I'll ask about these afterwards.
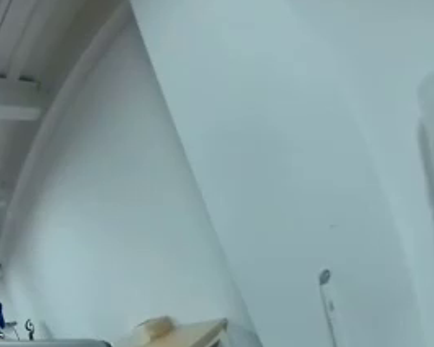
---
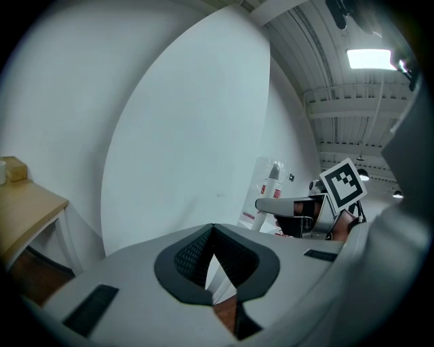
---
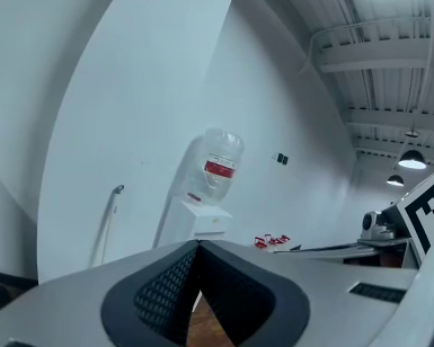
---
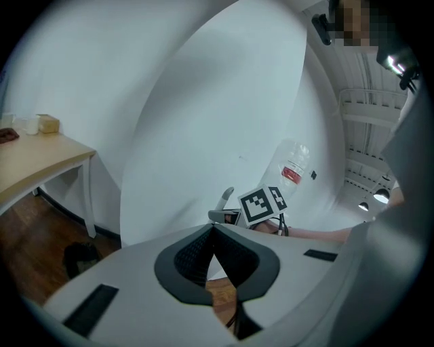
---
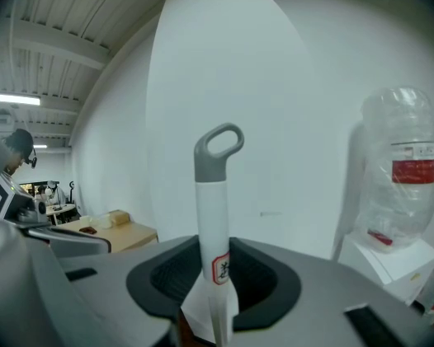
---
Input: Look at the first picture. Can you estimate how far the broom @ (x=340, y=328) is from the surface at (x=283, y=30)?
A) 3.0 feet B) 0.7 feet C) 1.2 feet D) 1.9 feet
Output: A
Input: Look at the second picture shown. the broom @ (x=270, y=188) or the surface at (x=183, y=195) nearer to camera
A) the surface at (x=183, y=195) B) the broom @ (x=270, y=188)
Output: B
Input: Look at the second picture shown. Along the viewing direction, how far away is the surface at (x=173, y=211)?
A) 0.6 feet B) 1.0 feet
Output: B
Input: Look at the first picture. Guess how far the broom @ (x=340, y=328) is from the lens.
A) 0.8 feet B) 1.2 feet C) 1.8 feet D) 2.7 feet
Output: C
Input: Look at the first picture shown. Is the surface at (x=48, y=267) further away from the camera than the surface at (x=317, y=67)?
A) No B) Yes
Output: B
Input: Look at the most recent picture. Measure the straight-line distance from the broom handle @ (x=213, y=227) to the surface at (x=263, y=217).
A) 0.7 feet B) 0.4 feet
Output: A
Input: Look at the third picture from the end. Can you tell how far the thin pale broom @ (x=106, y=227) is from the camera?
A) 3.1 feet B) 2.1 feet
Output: B
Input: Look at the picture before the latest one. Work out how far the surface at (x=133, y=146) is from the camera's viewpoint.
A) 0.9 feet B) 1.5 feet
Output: A
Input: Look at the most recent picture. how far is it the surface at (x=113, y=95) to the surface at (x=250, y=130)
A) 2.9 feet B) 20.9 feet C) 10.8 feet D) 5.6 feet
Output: D
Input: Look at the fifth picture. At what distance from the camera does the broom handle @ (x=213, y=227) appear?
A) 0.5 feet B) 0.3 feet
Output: B
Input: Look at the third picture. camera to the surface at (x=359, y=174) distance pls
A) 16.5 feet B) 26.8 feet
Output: A
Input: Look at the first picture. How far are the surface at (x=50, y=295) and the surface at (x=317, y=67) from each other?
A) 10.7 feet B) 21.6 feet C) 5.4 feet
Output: A
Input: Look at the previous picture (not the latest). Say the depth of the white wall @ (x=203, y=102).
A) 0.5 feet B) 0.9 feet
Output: B
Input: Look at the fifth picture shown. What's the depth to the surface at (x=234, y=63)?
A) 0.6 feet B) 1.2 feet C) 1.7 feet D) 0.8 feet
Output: D
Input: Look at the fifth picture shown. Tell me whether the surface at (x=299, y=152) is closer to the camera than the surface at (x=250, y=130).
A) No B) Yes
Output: B
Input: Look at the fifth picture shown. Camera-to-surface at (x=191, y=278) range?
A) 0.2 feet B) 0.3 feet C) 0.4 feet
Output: B
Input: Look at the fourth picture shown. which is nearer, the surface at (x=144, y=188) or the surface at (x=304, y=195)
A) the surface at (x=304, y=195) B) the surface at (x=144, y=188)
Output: B
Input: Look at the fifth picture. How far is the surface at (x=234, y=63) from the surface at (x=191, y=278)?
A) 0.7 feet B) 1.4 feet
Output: B
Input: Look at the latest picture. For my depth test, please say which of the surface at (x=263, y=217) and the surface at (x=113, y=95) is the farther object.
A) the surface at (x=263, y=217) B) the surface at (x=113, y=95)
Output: B
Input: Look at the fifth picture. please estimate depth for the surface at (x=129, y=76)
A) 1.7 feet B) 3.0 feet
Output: B
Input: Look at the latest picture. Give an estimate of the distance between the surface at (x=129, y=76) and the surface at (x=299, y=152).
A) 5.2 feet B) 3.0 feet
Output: A
